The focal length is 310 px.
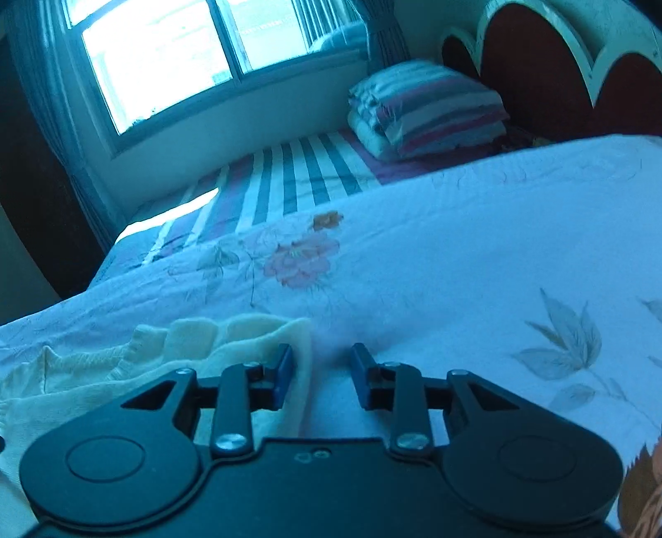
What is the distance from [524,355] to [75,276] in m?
2.62

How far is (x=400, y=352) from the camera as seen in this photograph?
0.502 ft

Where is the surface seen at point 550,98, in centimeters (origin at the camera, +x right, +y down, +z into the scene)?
(82.2, -67.3, 74.6)

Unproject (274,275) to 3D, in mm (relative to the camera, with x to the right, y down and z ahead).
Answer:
(-37, -6, 230)

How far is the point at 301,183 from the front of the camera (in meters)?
1.11

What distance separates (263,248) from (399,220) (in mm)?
117

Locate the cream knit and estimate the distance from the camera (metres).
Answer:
[104, 373], 0.196 metres

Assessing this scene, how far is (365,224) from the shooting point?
0.25m

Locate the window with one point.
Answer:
(166, 62)

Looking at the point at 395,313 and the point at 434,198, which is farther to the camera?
the point at 434,198

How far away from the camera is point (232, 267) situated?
0.26 m

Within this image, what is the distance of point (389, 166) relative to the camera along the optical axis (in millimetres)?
1032

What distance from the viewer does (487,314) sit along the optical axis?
0.498 ft

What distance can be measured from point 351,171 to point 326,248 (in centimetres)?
93.4

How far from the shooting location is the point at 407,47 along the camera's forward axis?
1286mm

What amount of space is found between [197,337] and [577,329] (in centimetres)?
23.2

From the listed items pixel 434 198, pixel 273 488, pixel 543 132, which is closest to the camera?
pixel 273 488

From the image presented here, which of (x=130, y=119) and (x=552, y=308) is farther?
(x=130, y=119)

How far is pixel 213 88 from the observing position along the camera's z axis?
1382 mm
